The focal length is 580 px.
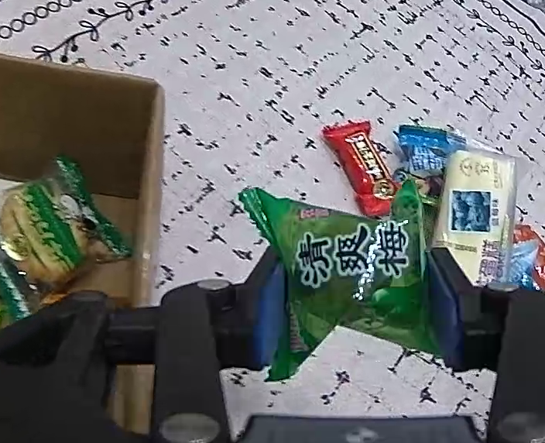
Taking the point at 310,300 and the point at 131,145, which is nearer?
the point at 310,300

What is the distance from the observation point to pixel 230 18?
1.388 feet

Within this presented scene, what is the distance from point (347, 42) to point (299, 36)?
4.0cm

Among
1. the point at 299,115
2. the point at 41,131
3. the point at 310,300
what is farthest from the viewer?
the point at 299,115

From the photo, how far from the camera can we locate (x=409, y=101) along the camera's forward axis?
0.424 metres

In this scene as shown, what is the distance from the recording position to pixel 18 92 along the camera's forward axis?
24.7 cm

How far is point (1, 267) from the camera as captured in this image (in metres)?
0.235

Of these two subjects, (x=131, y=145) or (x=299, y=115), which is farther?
(x=299, y=115)

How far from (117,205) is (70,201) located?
0.129 ft

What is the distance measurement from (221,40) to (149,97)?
0.175 meters

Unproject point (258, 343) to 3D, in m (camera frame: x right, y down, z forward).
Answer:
(-0.003, 0.022, 0.104)

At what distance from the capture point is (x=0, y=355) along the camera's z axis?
0.278 ft

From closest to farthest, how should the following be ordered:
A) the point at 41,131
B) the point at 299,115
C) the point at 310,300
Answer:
the point at 310,300 → the point at 41,131 → the point at 299,115

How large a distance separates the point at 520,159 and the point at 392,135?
11.6cm

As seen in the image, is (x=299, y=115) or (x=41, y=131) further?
(x=299, y=115)

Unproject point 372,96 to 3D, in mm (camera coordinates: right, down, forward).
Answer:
(74, -93, 417)

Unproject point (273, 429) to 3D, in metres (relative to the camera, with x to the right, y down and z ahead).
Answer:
(0.000, 0.025, 0.066)

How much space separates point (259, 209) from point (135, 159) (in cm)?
15.7

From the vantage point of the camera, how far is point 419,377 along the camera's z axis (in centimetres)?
30.6

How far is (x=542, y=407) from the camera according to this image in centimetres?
6.6

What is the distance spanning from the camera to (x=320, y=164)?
14.72 inches

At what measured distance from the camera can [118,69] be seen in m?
0.368

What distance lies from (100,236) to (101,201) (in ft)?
0.093
